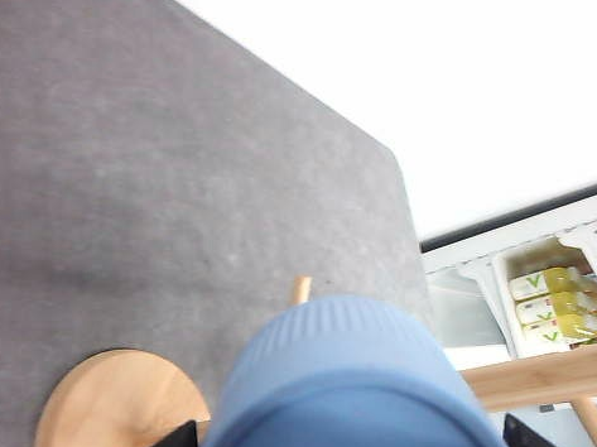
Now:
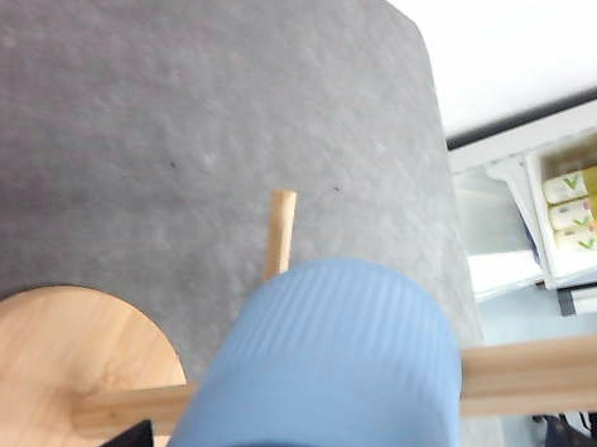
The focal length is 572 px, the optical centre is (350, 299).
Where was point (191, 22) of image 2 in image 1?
[221, 156]
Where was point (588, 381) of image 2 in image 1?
[498, 391]
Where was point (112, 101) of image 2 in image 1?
[166, 215]
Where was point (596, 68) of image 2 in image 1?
[548, 185]
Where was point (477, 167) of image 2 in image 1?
[449, 267]
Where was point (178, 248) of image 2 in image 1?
[208, 324]
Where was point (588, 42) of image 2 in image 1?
[539, 164]
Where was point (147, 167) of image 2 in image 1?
[188, 263]
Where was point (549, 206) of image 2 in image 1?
[515, 302]
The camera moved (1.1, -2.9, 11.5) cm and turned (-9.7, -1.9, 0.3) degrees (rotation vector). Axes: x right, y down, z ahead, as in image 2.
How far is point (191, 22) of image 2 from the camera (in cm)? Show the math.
In image 1: (221, 156)
Lens distortion: small
With the camera's turn undone = (221, 156) rotated by (9.7, 1.9, -0.3) degrees = (233, 50)
Shift in x = 233 - 191 = 42 px
Pixels from centre = 233 - 350 = -117 px
Depth = (focal length × move right - pixels from centre × move ahead) / shift = (572 × 1.1 - (-117) × 11.5) / 42 = (629.2 - (-1345.5)) / 42 = 1974.7 / 42 = 47.0 cm
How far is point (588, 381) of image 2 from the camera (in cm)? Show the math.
In image 1: (498, 391)
Lens distortion: small
With the camera's turn undone = (498, 391) rotated by (9.7, 1.9, -0.3) degrees = (517, 293)
Shift in y = 293 - 381 = -88 px
Pixels from centre = 293 - 299 = -6 px
Depth = (focal length × move down - pixels from centre × move ahead) / shift = (572 × (-2.9) - (-6) × 11.5) / (-88) = (-1658.8 - (-69)) / (-88) = -1589.8 / (-88) = 18.1 cm
